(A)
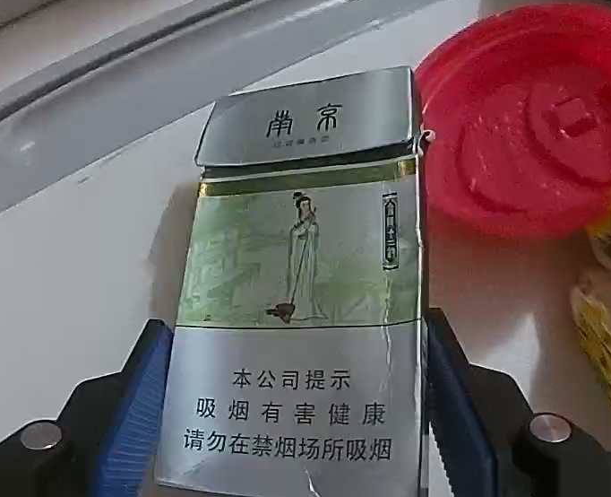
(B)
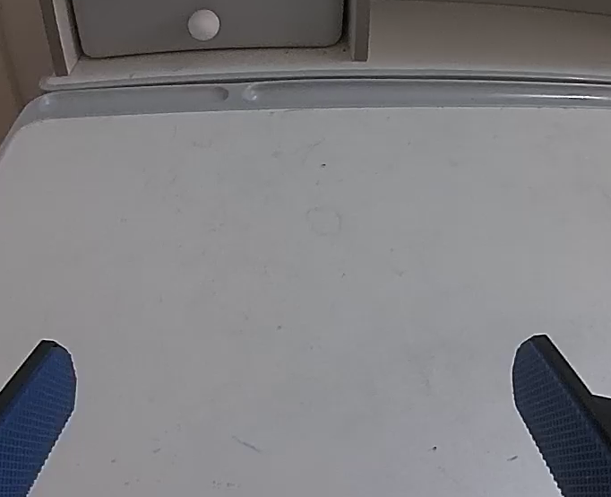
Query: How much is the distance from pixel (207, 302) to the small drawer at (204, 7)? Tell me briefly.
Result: I'd say 10.3 inches.
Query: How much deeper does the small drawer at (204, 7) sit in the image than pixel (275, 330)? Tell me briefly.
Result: That's about 5.9 inches.
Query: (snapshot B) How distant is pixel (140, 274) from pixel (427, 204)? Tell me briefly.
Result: 6.7 inches
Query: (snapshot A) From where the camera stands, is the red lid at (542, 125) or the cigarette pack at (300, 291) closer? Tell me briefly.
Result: The cigarette pack is in front.
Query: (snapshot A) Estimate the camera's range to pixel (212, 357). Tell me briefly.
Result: About 4.5 inches.
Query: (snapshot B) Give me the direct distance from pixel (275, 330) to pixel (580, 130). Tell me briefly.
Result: ~11.2 inches
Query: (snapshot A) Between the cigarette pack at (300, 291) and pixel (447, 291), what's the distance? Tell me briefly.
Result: They're about 2.3 inches apart.
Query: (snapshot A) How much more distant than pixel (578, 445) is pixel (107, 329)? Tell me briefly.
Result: Around 2.9 inches deeper.
